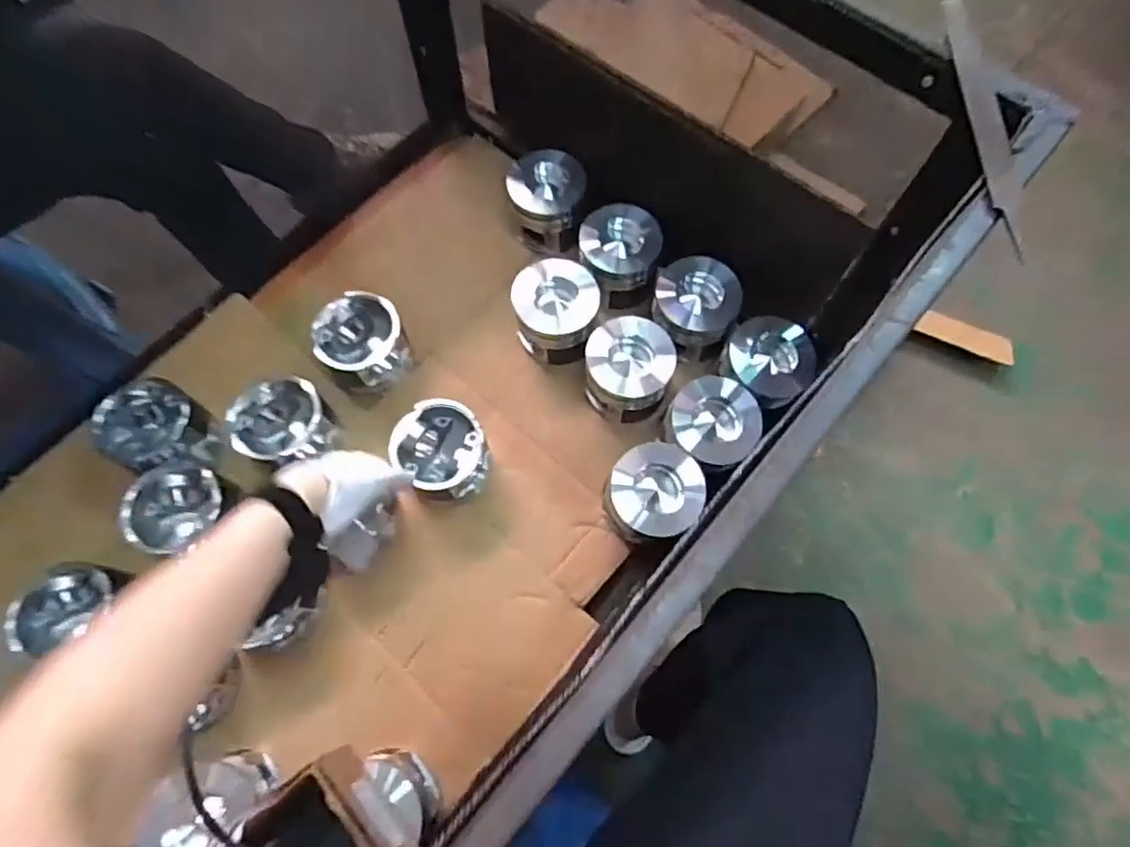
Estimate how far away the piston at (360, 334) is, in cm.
87.1
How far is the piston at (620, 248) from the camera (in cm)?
89.0
